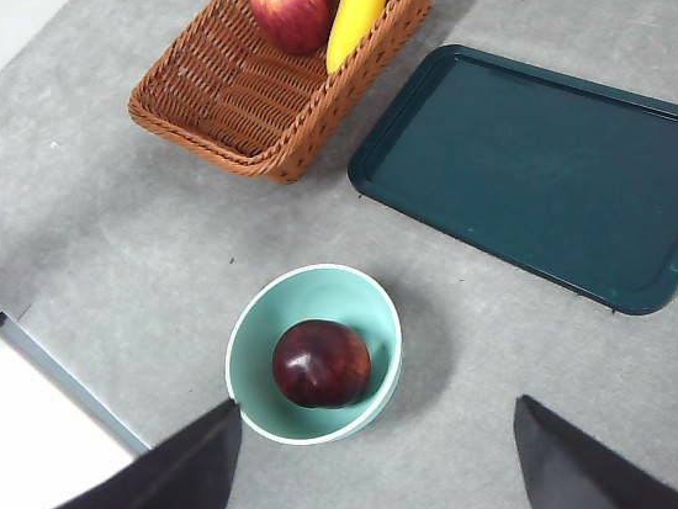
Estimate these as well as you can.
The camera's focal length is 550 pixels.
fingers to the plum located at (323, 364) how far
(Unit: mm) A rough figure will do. roughly 226 mm
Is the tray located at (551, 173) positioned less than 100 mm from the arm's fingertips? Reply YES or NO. NO
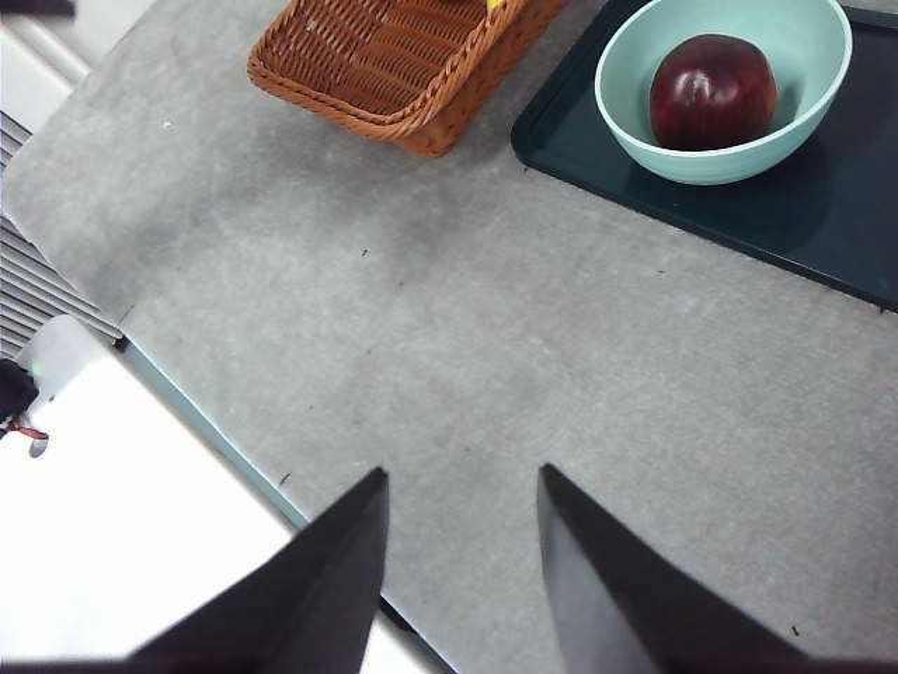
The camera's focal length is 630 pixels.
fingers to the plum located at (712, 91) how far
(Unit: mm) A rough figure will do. roughly 274 mm
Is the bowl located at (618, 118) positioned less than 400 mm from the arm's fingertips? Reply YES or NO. YES
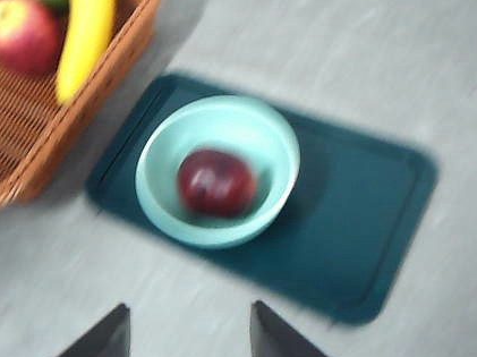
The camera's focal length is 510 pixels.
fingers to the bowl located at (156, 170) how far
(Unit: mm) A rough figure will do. roughly 293 mm
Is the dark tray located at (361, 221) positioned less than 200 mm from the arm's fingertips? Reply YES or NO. NO
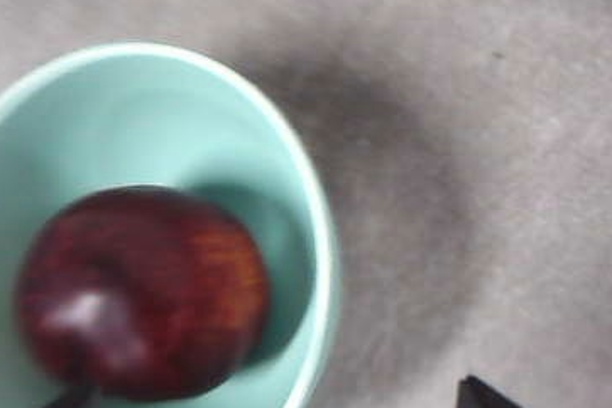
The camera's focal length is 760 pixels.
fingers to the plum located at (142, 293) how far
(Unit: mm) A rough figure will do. roughly 69 mm
